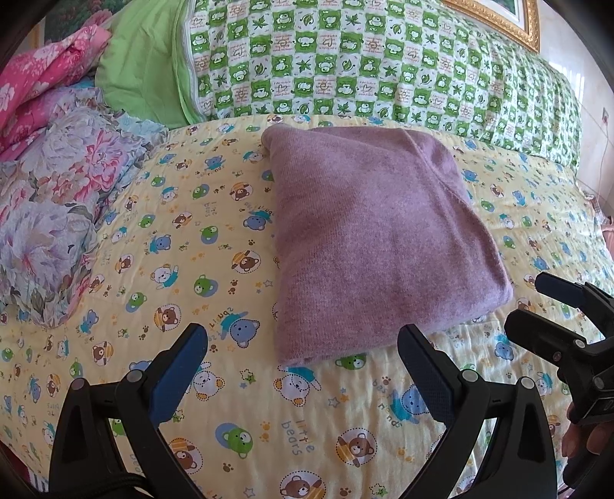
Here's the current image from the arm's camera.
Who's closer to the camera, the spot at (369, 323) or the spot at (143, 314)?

The spot at (369, 323) is in front.

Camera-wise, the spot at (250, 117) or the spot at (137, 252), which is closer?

Going with the spot at (137, 252).

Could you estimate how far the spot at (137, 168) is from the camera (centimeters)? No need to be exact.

That's 34cm.

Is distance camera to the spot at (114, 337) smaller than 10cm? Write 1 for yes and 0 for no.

0

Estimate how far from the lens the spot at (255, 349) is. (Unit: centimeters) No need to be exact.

The camera is 18cm from the spot at (255, 349).

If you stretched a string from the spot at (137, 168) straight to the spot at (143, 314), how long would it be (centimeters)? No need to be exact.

About 30cm.

